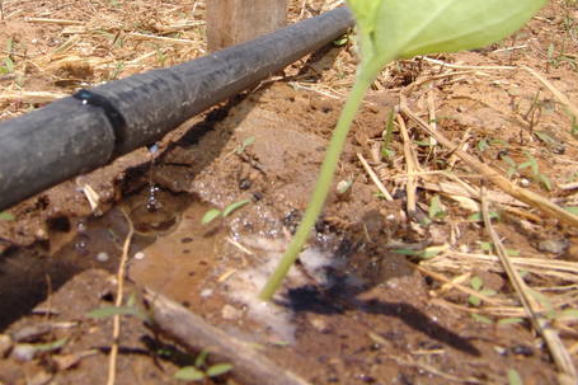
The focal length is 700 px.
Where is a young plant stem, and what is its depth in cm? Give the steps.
Position in the image: (324, 177)
Endpoints: (268, 299), (370, 62)
Span in pixels = sqrt((370 - 268)^2 + (299 - 62)^2) = 258 px
Real span ≈ 5.0 cm
Depth = focal length * real span / span in pixels = 700 * 5.0 / 258 = 13.6 cm
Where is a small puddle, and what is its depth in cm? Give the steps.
Position in the image: (197, 254)
Endpoints: (50, 221), (360, 285)
Span in pixels = sqrt((360 - 50)^2 + (285 - 221)^2) = 317 px
Real span ≈ 7.8 cm
Depth = focal length * real span / span in pixels = 700 * 7.8 / 317 = 17.2 cm
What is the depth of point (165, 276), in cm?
16.3
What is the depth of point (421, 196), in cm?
19.9
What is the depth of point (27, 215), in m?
0.174
